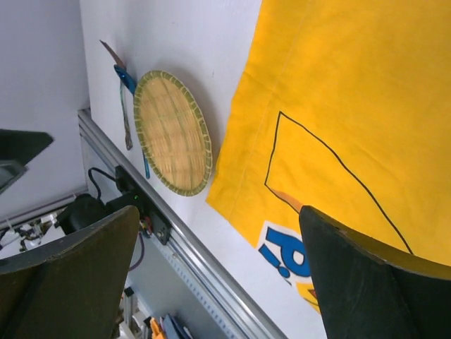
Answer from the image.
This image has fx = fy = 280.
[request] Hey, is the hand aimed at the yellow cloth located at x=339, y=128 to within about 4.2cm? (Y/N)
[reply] N.
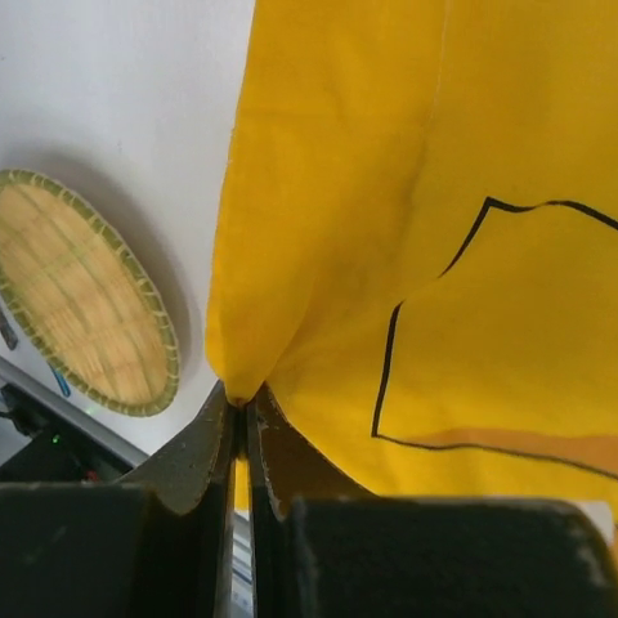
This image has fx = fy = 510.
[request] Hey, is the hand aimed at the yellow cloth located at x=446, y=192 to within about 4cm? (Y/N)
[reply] N.
